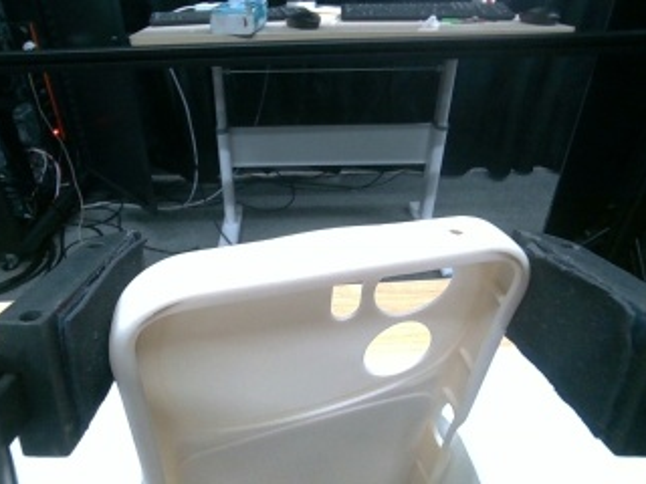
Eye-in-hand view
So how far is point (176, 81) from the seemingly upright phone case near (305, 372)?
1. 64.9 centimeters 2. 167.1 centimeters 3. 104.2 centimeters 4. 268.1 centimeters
2.

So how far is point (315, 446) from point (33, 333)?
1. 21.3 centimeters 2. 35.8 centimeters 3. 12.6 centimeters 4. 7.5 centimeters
4.

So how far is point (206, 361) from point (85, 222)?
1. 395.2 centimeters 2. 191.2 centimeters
2.

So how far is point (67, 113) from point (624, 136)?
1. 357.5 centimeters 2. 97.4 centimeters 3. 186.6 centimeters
3.

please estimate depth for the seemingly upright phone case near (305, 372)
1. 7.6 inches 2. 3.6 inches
2.

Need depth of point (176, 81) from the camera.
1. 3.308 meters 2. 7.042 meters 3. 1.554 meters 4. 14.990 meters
3.

